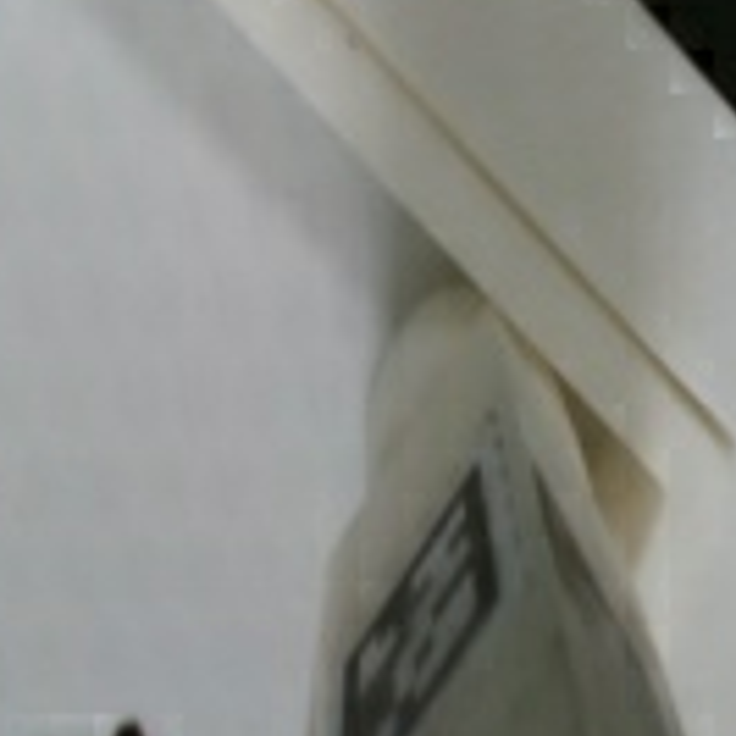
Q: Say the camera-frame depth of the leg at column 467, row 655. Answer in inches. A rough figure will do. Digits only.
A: 3
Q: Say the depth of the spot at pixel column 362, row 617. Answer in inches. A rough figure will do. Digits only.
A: 4
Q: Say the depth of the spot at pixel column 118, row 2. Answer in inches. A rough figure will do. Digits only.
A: 5
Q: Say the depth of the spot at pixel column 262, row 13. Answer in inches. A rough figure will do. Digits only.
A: 4
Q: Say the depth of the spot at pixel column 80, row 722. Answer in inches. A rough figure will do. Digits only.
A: 6
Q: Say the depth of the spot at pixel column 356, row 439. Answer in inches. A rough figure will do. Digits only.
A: 6
